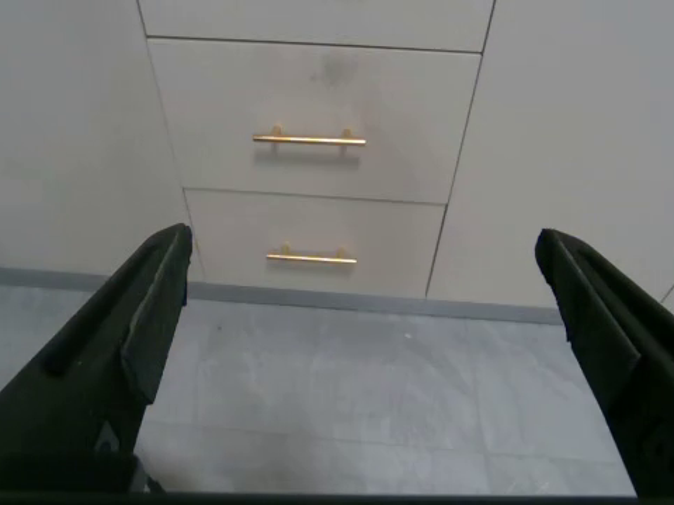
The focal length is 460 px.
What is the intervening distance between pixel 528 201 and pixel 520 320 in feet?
0.954

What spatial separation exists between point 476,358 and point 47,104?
2.647 feet

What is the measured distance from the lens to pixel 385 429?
2.462 feet

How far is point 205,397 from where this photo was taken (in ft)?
2.610

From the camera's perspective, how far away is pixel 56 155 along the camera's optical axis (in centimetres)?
71.5

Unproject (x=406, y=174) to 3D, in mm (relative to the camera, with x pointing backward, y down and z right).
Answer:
(-695, -118, 105)

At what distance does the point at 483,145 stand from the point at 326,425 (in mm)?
505

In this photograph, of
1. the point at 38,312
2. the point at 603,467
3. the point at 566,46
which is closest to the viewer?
the point at 566,46

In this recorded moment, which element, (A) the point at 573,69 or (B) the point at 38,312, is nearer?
(A) the point at 573,69

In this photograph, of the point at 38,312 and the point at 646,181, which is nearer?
the point at 646,181

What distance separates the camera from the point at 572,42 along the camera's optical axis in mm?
547

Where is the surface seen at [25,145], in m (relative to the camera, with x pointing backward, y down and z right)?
(-0.707, -0.168, -0.486)

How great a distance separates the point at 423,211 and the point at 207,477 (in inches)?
21.39

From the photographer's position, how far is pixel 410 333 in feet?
2.867

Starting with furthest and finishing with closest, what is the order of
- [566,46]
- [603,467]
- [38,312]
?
[38,312] > [603,467] > [566,46]

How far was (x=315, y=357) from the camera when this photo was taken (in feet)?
2.759

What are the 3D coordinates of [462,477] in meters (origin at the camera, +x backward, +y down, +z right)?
(-0.705, 0.347, 0.194)

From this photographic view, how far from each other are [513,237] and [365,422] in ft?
1.309

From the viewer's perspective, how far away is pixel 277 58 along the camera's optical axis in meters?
0.577

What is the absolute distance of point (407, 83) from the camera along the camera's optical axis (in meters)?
0.592

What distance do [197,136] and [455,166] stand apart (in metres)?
0.383

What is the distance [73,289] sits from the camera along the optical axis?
0.973m
